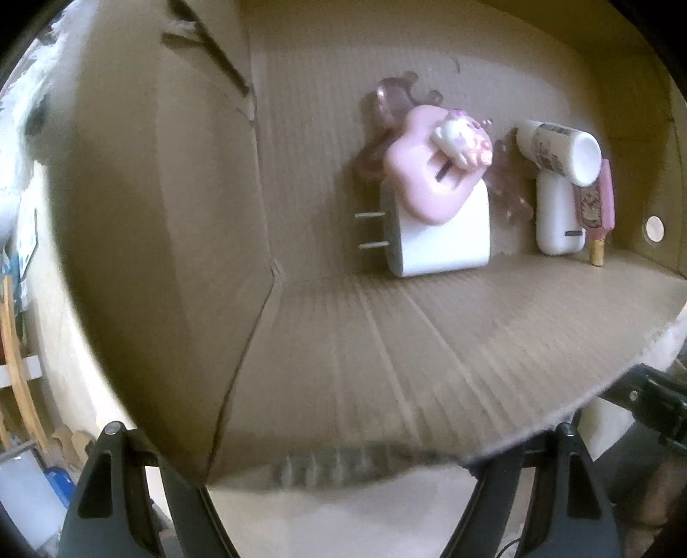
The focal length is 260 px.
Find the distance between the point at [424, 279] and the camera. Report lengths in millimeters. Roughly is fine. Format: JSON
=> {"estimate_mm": 106}
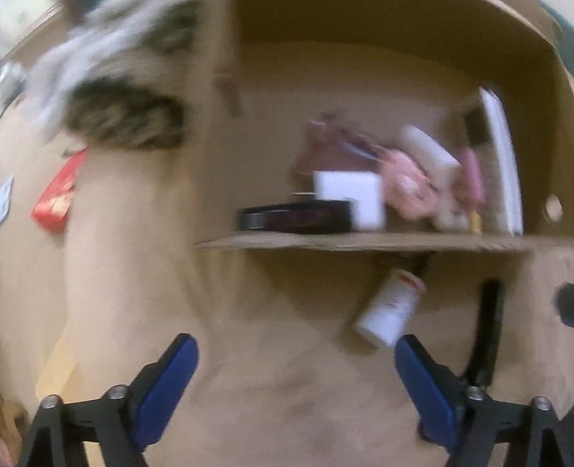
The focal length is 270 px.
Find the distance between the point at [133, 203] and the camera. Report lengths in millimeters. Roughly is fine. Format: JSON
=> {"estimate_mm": 198}
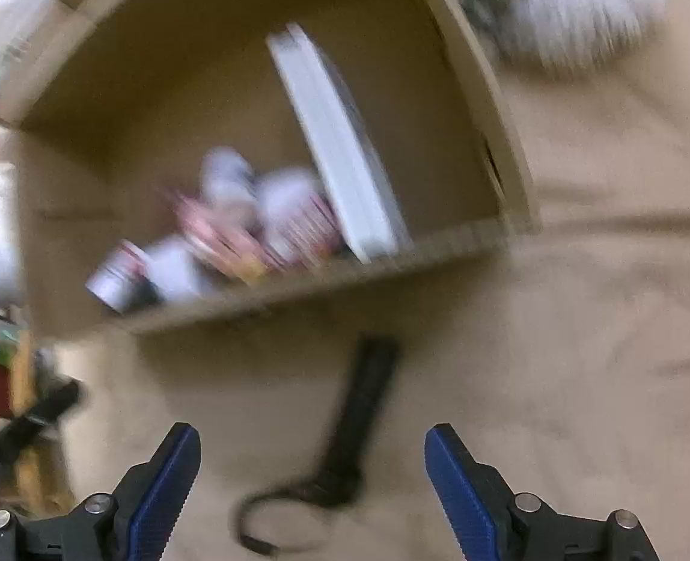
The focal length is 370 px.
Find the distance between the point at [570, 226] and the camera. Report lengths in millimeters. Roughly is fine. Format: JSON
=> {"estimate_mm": 156}
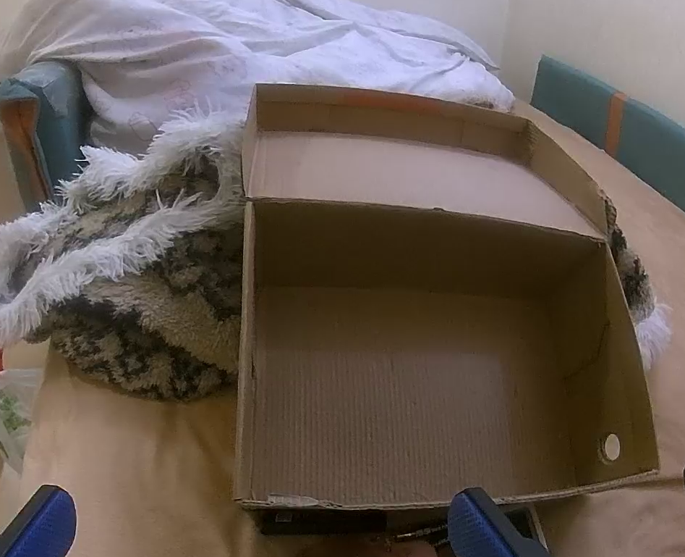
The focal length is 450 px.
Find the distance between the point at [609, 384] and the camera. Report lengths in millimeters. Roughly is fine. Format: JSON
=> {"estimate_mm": 302}
